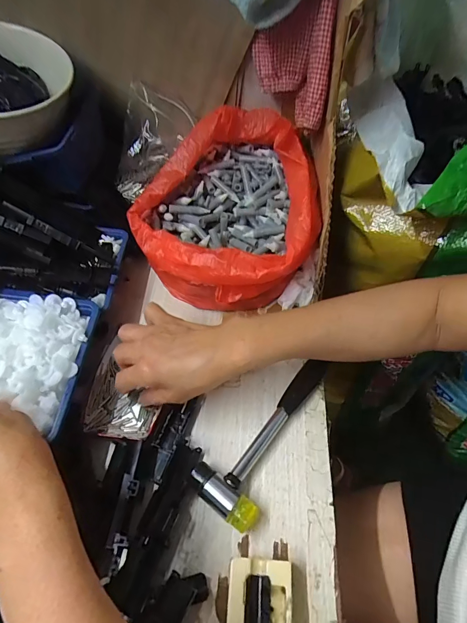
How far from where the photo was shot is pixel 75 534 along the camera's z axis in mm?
194

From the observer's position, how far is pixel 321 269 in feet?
1.298

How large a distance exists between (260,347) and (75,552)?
180mm

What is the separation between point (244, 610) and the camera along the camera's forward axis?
0.828 ft

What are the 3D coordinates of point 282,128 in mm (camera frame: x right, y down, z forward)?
(59, -222, 438)

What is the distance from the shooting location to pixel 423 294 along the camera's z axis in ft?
1.036

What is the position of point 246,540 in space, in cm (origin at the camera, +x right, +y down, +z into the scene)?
(1.1, 18.6, 29.3)

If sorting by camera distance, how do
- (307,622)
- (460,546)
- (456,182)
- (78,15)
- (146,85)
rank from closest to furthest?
(307,622) → (456,182) → (460,546) → (78,15) → (146,85)

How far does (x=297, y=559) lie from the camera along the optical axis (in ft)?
0.940

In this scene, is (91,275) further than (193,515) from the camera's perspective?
Yes

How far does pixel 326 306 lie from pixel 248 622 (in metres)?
0.243

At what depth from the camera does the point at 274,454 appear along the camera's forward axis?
331 mm

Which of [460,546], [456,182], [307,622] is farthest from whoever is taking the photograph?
[460,546]

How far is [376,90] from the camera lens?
1.457 feet

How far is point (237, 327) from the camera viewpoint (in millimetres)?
311

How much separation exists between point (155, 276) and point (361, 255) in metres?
0.255

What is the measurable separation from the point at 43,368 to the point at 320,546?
0.274 m

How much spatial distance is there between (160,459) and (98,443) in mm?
59

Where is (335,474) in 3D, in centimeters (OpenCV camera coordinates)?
(23.6, 37.6, 83.3)

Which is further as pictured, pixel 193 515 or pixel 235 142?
pixel 235 142

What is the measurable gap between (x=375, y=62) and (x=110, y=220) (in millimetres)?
347

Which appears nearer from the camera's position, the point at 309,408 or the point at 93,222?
the point at 309,408

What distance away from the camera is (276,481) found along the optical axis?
31.8 cm
